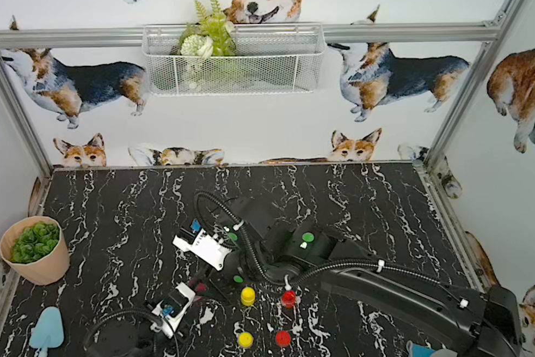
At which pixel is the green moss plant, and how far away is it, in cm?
(37, 240), 92.7 cm
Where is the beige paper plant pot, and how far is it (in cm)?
(43, 270), 90.5 cm
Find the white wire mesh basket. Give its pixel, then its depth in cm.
(288, 57), 86.3 cm
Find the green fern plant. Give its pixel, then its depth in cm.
(211, 35), 84.0 cm
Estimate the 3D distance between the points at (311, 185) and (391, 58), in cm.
39.4
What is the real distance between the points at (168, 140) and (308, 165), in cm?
43.8
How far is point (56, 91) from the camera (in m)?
1.071
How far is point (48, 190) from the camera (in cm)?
120.8
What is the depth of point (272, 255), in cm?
57.1
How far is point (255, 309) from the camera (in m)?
0.945
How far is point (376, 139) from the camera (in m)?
1.229
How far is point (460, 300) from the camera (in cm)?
45.8
